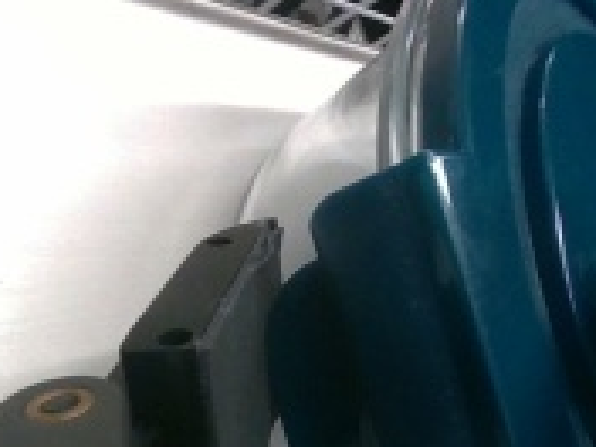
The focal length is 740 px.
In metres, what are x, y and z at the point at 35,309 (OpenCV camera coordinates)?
(-0.040, 0.014, 0.121)

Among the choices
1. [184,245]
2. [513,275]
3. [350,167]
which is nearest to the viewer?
[513,275]

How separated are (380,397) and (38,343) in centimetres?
6.7

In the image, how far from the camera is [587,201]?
0.102 meters

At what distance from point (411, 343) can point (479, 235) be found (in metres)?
0.013

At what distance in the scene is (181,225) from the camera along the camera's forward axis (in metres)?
0.148

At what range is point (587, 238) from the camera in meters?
0.097

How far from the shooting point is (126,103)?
15.1 cm

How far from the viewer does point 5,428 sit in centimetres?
7.0

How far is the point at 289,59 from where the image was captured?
19.8cm

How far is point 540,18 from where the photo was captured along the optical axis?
0.371 feet

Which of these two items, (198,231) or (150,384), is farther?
(198,231)

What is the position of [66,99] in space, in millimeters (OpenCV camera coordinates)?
(-40, -21, 141)

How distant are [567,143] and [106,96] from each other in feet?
0.288

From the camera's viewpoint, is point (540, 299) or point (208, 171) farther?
point (208, 171)

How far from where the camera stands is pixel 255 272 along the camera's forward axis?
0.316ft

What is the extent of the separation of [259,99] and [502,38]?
0.305ft

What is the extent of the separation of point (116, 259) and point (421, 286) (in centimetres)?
7.8

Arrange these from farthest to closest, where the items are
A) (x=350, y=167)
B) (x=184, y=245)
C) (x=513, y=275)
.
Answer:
1. (x=184, y=245)
2. (x=350, y=167)
3. (x=513, y=275)

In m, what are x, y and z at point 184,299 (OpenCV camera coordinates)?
(-0.013, 0.009, 0.088)

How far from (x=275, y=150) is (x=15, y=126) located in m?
0.055

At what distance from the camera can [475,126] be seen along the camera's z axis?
80 millimetres

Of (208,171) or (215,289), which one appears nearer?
(215,289)
